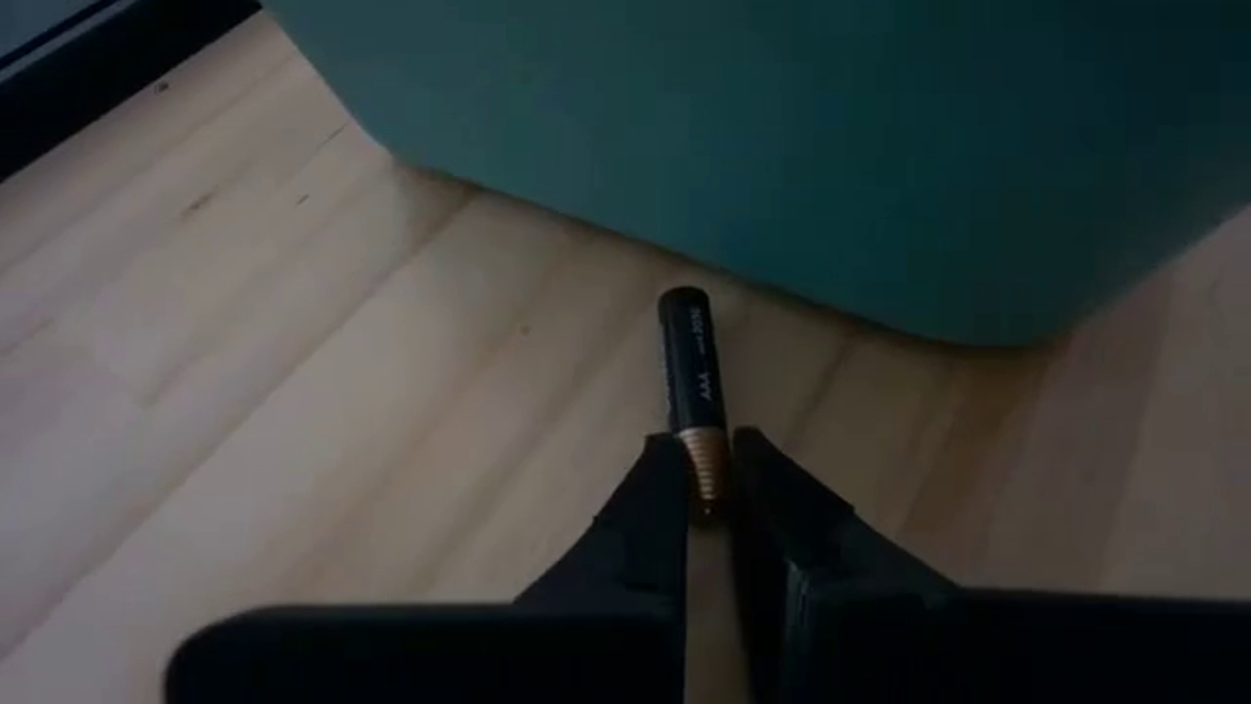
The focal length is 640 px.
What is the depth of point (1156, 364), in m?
0.098
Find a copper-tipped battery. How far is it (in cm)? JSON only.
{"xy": [692, 370], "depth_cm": 10.2}
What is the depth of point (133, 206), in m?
0.145
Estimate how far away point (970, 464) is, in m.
0.094
